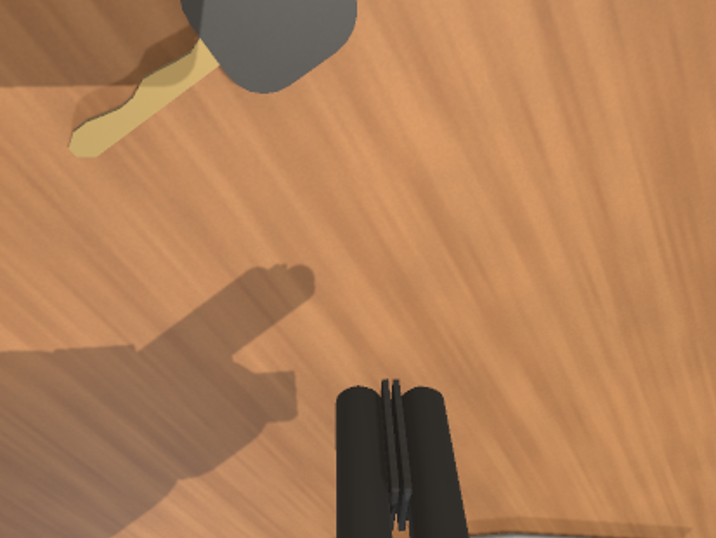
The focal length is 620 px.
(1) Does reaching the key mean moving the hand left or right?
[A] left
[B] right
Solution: [A] left
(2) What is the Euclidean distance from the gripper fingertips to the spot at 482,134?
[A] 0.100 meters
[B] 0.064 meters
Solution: [B] 0.064 meters
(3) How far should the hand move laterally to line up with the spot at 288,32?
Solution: left 0.017 meters
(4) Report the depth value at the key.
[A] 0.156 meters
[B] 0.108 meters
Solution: [B] 0.108 meters
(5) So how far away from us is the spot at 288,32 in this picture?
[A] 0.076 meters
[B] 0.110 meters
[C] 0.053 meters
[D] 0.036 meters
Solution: [B] 0.110 meters
